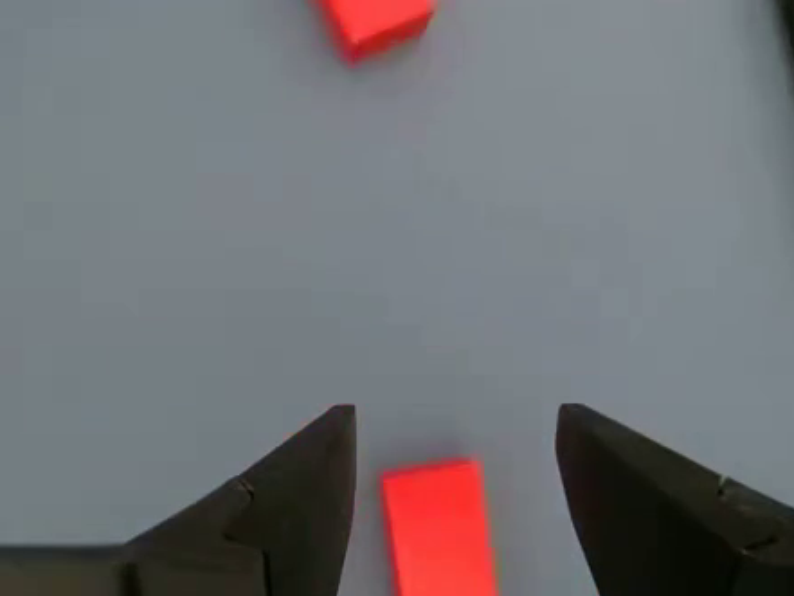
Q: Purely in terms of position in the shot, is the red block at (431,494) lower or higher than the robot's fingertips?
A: lower
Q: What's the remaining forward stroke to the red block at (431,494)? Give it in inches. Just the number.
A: 1.9
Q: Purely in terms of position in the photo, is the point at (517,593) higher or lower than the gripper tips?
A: lower
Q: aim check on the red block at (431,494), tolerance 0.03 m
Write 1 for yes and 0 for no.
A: 0
